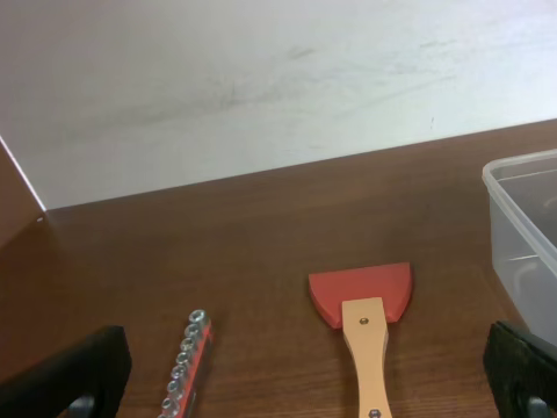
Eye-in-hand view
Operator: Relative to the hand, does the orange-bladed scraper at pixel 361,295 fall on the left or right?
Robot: Right.
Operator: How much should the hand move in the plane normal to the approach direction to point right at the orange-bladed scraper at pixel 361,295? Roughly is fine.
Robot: Shift 5 centimeters right and 14 centimeters down.
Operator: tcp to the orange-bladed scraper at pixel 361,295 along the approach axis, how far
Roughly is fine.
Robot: Looks like 19 centimeters.
